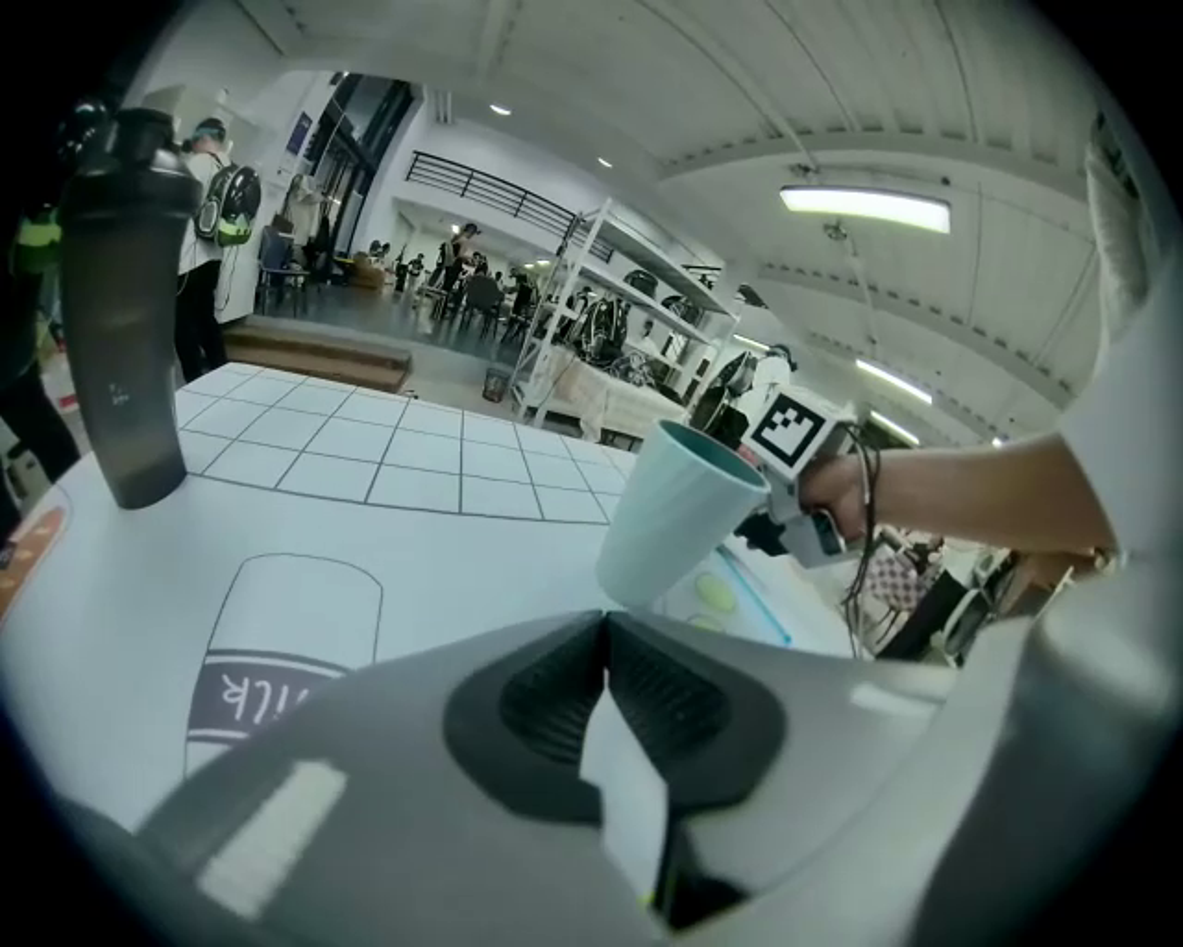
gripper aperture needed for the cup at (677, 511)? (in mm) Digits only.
65

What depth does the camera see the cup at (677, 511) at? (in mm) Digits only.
142

